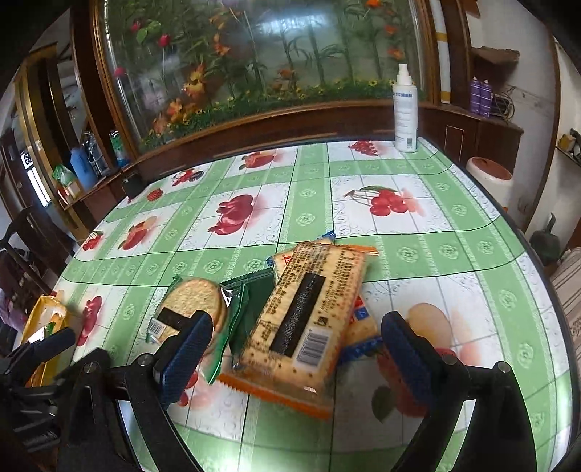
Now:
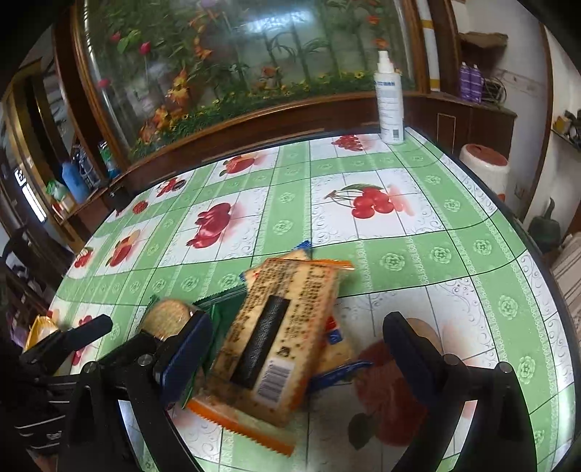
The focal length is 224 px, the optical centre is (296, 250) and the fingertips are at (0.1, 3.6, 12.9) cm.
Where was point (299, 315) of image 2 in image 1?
[334, 290]
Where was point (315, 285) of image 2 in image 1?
[347, 265]
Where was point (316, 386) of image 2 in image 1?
[344, 358]
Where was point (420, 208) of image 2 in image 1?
[431, 210]
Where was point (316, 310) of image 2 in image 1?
[349, 286]
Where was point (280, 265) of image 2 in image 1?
[313, 248]
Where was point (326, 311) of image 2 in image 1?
[357, 288]
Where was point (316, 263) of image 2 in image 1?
[346, 248]
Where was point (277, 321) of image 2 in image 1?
[314, 295]
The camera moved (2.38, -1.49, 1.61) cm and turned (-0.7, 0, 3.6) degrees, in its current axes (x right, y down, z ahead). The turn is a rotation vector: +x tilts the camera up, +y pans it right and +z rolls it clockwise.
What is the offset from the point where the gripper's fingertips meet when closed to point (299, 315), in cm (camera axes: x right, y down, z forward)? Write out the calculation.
Same point in image 1: (334, 290)
Lens distortion: small
Without the rotation = (334, 290) rotated by (0.7, 0, -3.6) degrees = (336, 285)
Disparity in x = 336 − 299 = 37 px
Pixels from centre = 336 − 296 = 40 px
Depth = (focal length × move right − pixels from centre × move ahead) ÷ disparity = (224 × 2.38 − 40 × 1.61) ÷ 37 = (533.12 − 64.4) ÷ 37 = 468.72 ÷ 37 = 12.7 cm
Right of the camera = (x − centre x) × depth ÷ focal length = (299 − 296) × 12.7 ÷ 224 = 0.2 cm
Down from the camera = (y − centre y) × depth ÷ focal length = (315 − 250) × 12.7 ÷ 224 = 3.7 cm
From the fingertips = (right, down, depth) − fingertips = (0.2, 3.7, 12.7) − (0.1, 3.6, 12.9) = (0.1, 0.1, -0.2) cm
Between the fingers? yes
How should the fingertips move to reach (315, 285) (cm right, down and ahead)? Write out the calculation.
Same point in image 1: (347, 265)
Lens distortion: small
Without the rotation = (347, 265) rotated by (0.7, 0, -3.6) degrees = (348, 259)
Disparity in x = 348 − 315 = 33 px
Pixels from centre = 348 − 296 = 52 px
Depth = (focal length × move right − pixels from centre × move ahead) ÷ disparity = (224 × 2.38 − 52 × 1.61) ÷ 33 = (533.12 − 83.72) ÷ 33 = 449.4 ÷ 33 = 13.6 cm
Right of the camera = (x − centre x) × depth ÷ focal length = (315 − 296) × 13.6 ÷ 224 = 1.2 cm
Down from the camera = (y − centre y) × depth ÷ focal length = (285 − 250) × 13.6 ÷ 224 = 2.1 cm
From the fingertips = (right, down, depth) − fingertips = (1.2, 2.1, 13.6) − (0.1, 3.6, 12.9) = (1.1, -1.5, 0.7) cm
Between the fingers? maybe
